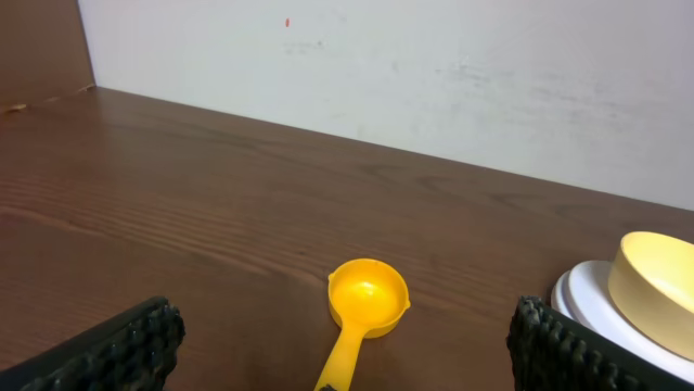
The straight-line distance between the gripper tips and the pale-yellow bowl at (668, 308) is 11 inches.
The forward offset of the white scale at (581, 300) from the gripper's fingertips along the approach axis is 6 inches.
Relative to my fingers, the bright yellow scoop at (367, 287) is on my right.
The side-to-side move that centers the gripper on the white scale at (581, 300) is 8 inches to the right.
Moving straight along its axis, the tool tip reaches the level of the bright yellow scoop at (367, 287) after 7 inches.
